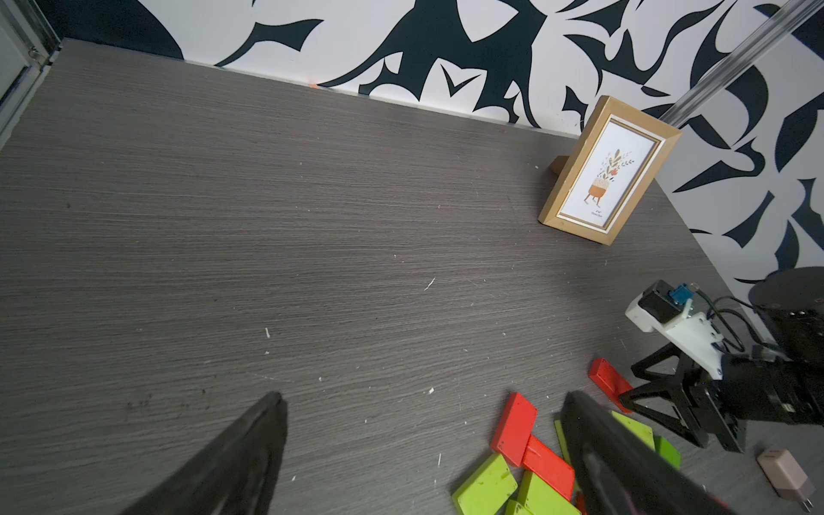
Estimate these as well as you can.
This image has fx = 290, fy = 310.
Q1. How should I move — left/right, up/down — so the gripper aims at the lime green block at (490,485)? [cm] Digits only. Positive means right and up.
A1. (6.7, -22.2)

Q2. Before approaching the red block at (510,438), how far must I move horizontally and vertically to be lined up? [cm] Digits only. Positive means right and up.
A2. (9.4, -21.2)

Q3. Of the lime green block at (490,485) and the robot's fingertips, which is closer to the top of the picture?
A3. the robot's fingertips

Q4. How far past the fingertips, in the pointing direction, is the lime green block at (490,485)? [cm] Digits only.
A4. 8.4

